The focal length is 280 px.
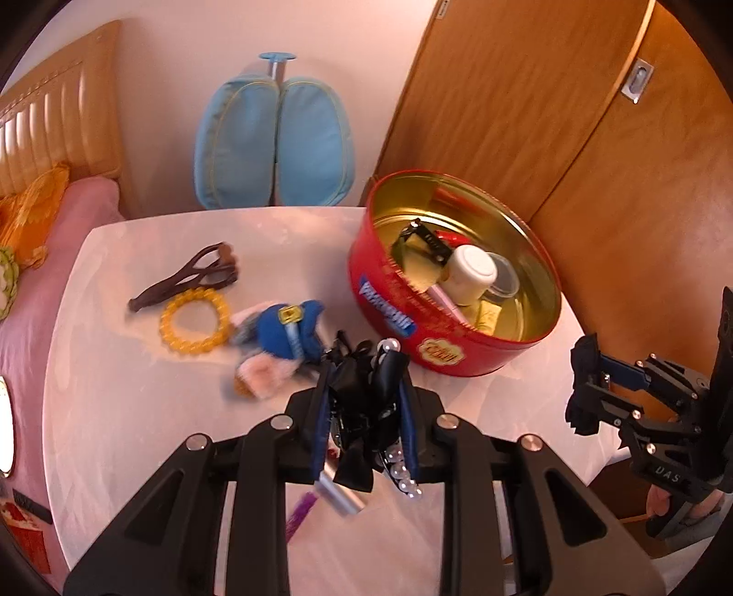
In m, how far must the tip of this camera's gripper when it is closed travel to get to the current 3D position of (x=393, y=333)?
0.145

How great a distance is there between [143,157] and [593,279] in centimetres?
141.6

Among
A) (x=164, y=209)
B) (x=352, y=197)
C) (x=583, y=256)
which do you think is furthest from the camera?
(x=352, y=197)

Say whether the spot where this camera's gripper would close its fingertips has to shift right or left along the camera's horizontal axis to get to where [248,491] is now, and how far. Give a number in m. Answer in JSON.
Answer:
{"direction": "left", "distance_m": 0.027}

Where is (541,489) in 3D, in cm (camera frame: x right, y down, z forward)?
(4.3, 4.5, 4.6)

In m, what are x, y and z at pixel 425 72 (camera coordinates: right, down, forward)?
(0.210, -0.781, 0.708)

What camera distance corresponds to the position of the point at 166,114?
0.637 m

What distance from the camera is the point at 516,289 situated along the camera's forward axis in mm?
353

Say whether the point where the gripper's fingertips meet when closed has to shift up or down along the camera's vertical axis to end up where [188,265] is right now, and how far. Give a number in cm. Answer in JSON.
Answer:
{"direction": "up", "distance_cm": 7.0}

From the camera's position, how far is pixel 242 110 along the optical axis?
0.499 metres

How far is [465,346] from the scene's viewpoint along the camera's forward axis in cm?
23.3

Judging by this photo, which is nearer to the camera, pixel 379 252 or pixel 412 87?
pixel 379 252

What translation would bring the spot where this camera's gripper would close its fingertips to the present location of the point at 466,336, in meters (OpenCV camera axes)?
(0.086, -0.005, 0.093)

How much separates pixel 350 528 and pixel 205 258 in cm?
31.2

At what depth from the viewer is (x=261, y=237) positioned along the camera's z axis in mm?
323

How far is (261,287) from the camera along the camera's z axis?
0.934 feet

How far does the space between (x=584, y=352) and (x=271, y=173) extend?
75.8cm

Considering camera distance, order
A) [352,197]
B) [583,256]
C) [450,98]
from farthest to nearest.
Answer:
[352,197] > [450,98] > [583,256]

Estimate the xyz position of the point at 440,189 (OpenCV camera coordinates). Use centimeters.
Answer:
(11.4, -16.7, 38.6)

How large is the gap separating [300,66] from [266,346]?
0.955 metres

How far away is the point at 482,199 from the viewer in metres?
0.378

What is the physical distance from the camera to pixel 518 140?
1.558 feet

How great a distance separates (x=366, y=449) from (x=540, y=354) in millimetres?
341

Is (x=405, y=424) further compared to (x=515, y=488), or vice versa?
(x=405, y=424)

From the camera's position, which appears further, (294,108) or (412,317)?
(294,108)

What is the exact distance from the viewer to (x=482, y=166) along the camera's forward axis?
59.7cm

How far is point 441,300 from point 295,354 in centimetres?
17.3
